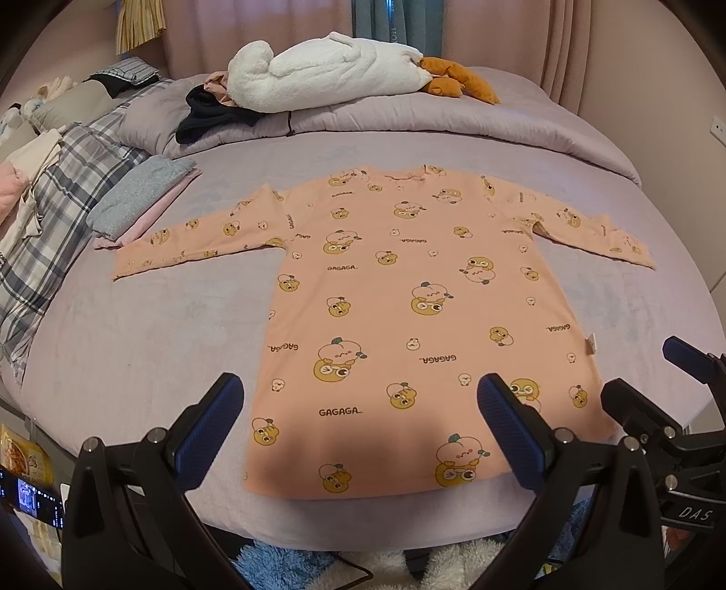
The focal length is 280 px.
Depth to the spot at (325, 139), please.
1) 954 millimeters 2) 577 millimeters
2
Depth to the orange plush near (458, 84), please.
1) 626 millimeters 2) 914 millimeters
1
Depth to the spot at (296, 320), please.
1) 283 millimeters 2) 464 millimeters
1
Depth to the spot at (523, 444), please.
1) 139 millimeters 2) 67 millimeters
2
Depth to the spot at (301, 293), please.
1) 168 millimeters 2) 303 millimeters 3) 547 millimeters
2
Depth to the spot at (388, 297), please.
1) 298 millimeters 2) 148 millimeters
1
